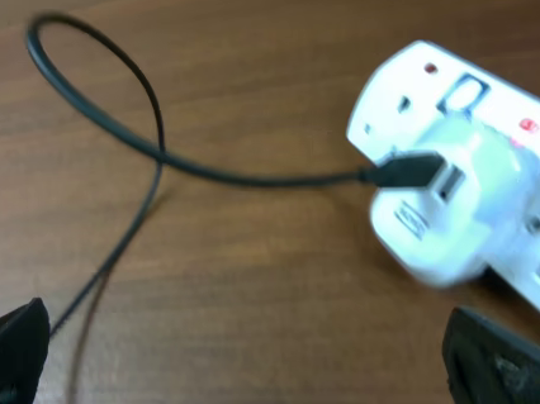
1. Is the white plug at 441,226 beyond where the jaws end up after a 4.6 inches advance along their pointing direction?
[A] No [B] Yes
[A] No
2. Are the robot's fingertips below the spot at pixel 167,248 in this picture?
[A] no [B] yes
[B] yes
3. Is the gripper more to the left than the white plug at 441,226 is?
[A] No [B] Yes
[B] Yes
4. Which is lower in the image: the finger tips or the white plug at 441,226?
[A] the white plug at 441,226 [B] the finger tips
[B] the finger tips
